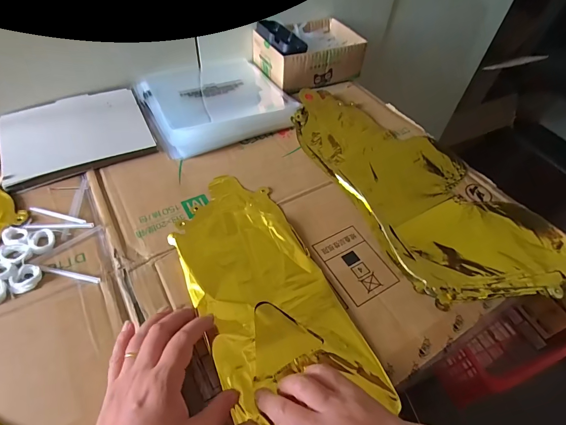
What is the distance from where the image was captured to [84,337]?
32.7 centimetres

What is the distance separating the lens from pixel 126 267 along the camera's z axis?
0.38 meters

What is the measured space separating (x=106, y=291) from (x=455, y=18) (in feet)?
4.82

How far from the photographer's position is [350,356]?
325 mm

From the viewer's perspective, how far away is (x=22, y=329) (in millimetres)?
331

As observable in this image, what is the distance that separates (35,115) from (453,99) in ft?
4.72

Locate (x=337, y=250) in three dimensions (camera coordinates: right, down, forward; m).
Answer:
(0.067, 0.047, 0.411)

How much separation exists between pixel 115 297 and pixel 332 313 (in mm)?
233

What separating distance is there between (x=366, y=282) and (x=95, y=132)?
459 millimetres

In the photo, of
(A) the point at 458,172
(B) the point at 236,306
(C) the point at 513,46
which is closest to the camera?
(B) the point at 236,306

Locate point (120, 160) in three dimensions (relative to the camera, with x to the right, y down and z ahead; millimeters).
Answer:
(-240, -77, 490)

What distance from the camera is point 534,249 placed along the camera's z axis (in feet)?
1.40

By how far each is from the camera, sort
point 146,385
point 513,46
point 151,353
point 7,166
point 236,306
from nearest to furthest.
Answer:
point 146,385
point 151,353
point 236,306
point 7,166
point 513,46

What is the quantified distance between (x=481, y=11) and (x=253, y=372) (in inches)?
54.82

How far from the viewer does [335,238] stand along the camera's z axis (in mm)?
422

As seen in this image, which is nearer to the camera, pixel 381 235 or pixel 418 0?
pixel 381 235

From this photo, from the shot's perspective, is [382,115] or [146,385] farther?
[382,115]

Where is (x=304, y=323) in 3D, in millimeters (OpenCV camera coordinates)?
(23, 117, 347)

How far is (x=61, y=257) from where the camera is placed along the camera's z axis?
380 millimetres

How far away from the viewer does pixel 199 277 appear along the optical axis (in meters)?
0.36

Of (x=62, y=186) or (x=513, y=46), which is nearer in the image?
(x=62, y=186)

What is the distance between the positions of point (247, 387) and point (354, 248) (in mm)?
201

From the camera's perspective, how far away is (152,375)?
25.6 cm
